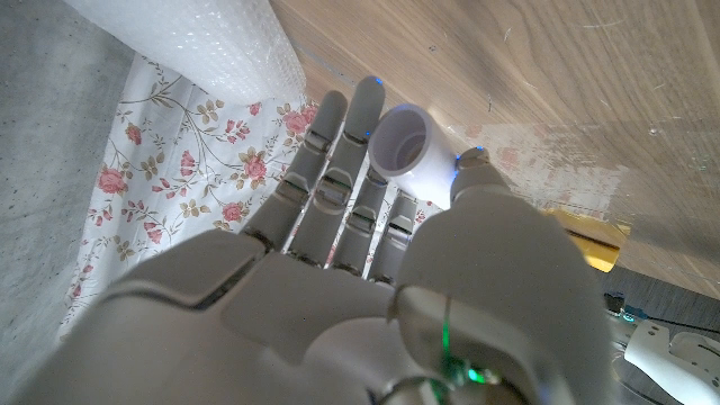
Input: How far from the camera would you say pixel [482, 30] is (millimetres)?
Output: From the viewpoint of this photo, pixel [482, 30] is 205 mm away.
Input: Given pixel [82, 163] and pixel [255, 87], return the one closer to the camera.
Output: The nearer to the camera, of pixel [82, 163] and pixel [255, 87], is pixel [255, 87].
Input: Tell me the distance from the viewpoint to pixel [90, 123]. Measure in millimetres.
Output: The depth at pixel [90, 123] is 635 mm.
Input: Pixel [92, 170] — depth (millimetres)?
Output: As far as I can tell, pixel [92, 170] is 714 mm from the camera.
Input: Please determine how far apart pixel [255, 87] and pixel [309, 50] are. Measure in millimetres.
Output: The distance from pixel [255, 87] to pixel [309, 50] is 98 mm.
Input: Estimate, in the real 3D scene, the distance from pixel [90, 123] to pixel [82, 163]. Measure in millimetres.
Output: Straight-line distance, pixel [90, 123] to pixel [82, 163]: 111 mm.
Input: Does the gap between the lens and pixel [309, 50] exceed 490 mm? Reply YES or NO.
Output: NO
